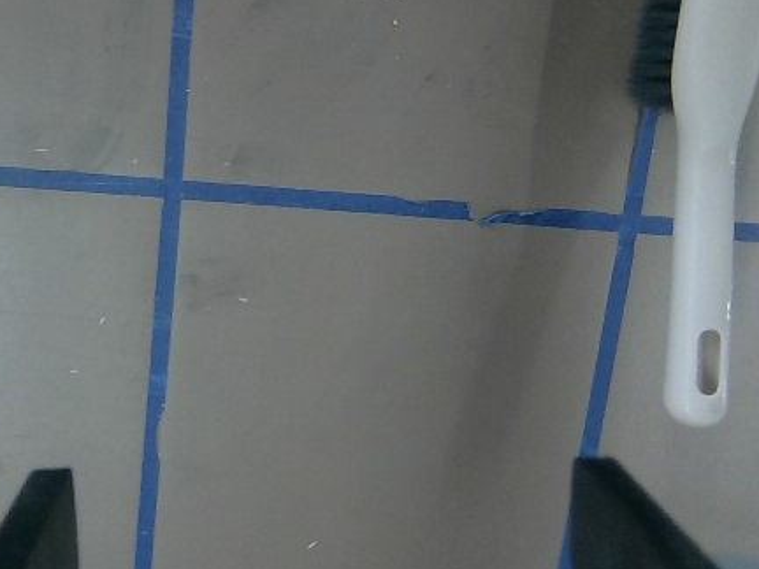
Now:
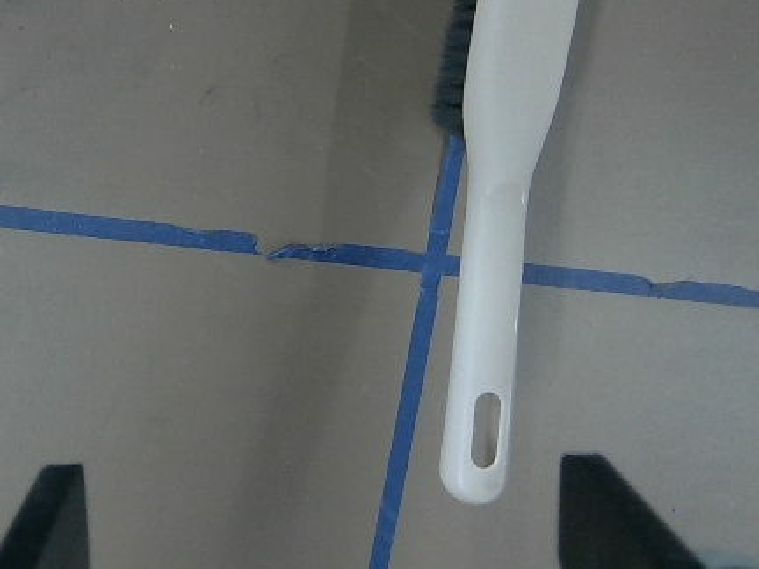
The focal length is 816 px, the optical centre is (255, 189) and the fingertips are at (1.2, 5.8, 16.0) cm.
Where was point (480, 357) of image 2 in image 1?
[700, 299]
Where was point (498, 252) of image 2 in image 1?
[711, 206]
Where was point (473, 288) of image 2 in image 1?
[690, 239]
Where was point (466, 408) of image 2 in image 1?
[689, 343]
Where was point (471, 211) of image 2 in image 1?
[684, 173]
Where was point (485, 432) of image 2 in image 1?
[705, 366]
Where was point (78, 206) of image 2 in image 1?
[315, 183]
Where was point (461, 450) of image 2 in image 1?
[686, 380]
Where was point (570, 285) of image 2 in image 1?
[753, 239]
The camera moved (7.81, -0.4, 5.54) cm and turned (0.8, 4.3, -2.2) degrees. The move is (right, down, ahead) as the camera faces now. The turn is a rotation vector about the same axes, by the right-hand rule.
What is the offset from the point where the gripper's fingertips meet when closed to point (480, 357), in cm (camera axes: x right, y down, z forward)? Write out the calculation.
In image 1: (700, 299)
Lens distortion: small
Without the rotation = (700, 299) rotated by (-0.8, -4.3, 2.2) degrees = (620, 322)
Shift in x = 620 - 480 = 140 px
Pixels from centre = 620 - 255 = 365 px
Depth = (focal length * move right - pixels from centre * move ahead) / shift = (816 * 7.81 - 365 * 5.54) / 140 = (6372.96 - 2022.1) / 140 = 4350.86 / 140 = 31.1 cm
Right of the camera = (x - centre x) * depth / focal length = (480 - 255) * 31.1 / 816 = 8.6 cm
Down from the camera = (y - centre y) * depth / focal length = (357 - 189) * 31.1 / 816 = 6.4 cm
From the fingertips = (right, down, depth) - fingertips = (8.6, 6.4, 31.1) - (1.2, 5.8, 16.0) = (7.4, 0.6, 15.1) cm
If I closed now, would that point be between the fingertips? no
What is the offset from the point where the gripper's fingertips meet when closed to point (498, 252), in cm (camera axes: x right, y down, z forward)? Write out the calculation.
In image 1: (711, 206)
Lens distortion: small
Without the rotation = (711, 206) rotated by (-0.8, -4.3, 2.2) degrees = (633, 232)
Shift in x = 633 - 498 = 135 px
Pixels from centre = 633 - 255 = 378 px
Depth = (focal length * move right - pixels from centre * move ahead) / shift = (816 * 7.81 - 378 * 5.54) / 135 = (6372.96 - 2094.12) / 135 = 4278.84 / 135 = 31.7 cm
Right of the camera = (x - centre x) * depth / focal length = (498 - 255) * 31.7 / 816 = 9.4 cm
Down from the camera = (y - centre y) * depth / focal length = (252 - 189) * 31.7 / 816 = 2.4 cm
From the fingertips = (right, down, depth) - fingertips = (9.4, 2.4, 31.7) - (1.2, 5.8, 16.0) = (8.2, -3.4, 15.7) cm
If I closed now, would that point be between the fingertips? no
